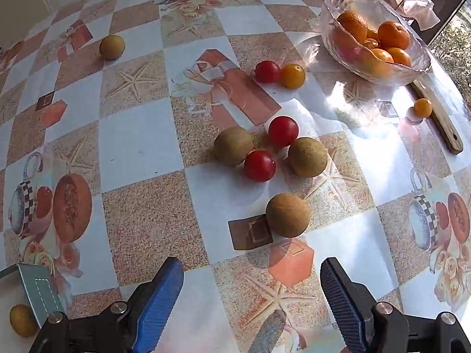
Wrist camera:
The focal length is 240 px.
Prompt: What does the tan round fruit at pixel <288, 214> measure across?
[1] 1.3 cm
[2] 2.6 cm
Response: [2] 2.6 cm

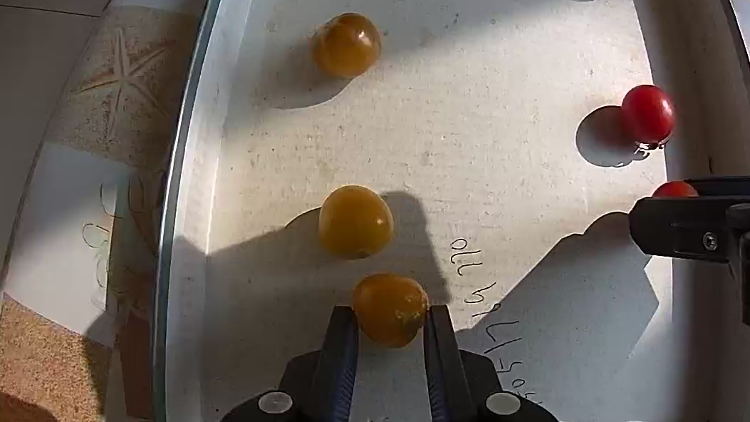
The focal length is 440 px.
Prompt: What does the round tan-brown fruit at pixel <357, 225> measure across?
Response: 2.1 cm

